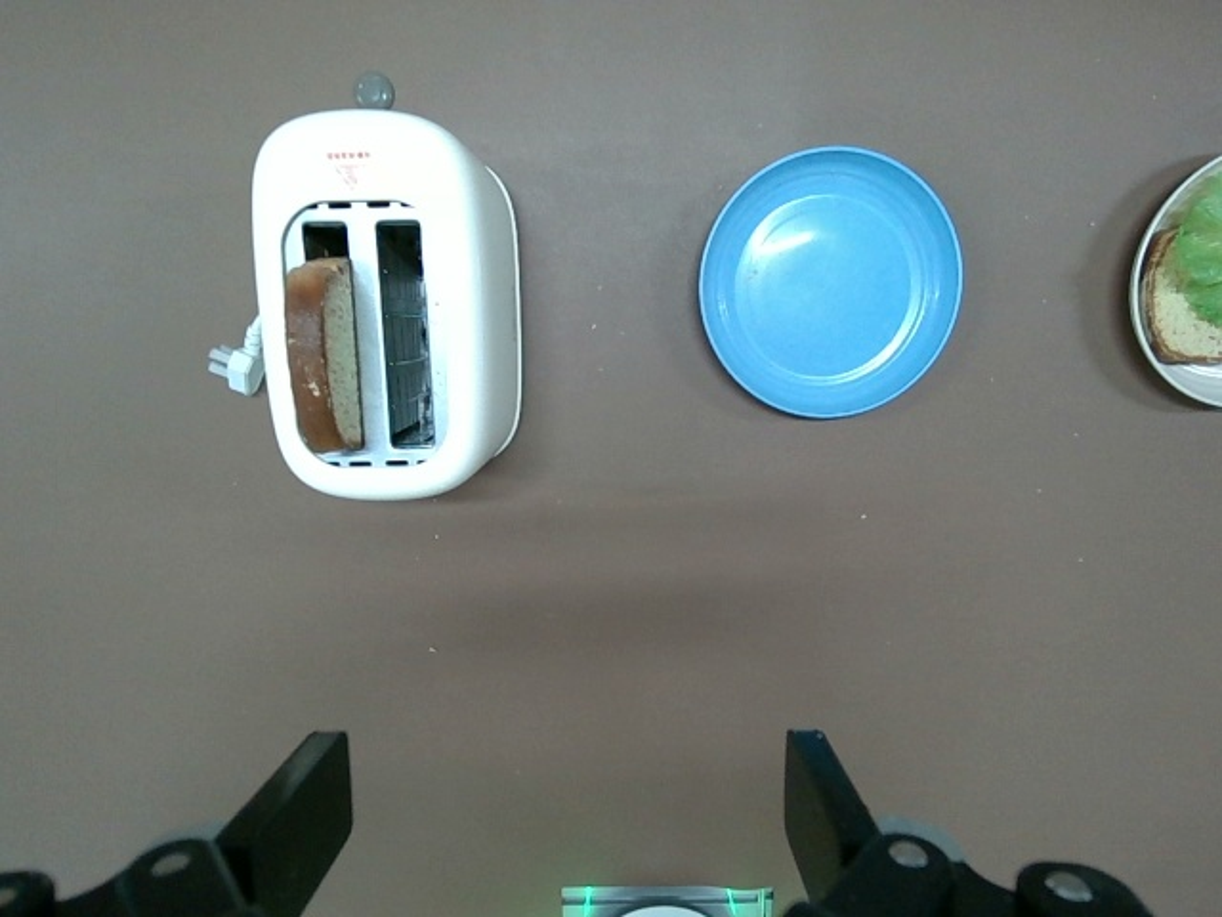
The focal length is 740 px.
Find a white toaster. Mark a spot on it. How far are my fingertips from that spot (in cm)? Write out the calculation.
Where the fingertips would meet: at (571, 746), depth ≈ 16.4 cm
White toaster: at (379, 191), depth ≈ 40.5 cm
Forward = object depth - fingertip depth = 40.5 - 16.4 = 24.1 cm
Right of the fingertips ≈ -12.1 cm
Down from the fingertips ≈ -21.4 cm
Total distance = √(forward² + right² + down²) = √(24.1² + (-12.1)² + (-21.4)²) = 34.4 cm
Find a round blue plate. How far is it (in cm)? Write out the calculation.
Location: (833, 262)
Opposite edges: (830, 148), (830, 417)
Span in pixels = 417 - 148 = 269 px
Physical span ≈ 19.9 cm
Depth = focal length · physical span / span in pixels = 740 · 19.9 / 269 = 54.7 cm
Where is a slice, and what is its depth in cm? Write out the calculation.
Location: (319, 316)
Opposite edges: (315, 261), (330, 451)
Span in pixels = √((330 - 315)² + (451 - 261)²) = 191 px
Physical span ≈ 9.9 cm
Depth = focal length · physical span / span in pixels = 740 · 9.9 / 191 = 38.4 cm
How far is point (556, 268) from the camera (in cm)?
57.2
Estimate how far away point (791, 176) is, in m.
0.545
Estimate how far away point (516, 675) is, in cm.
63.8
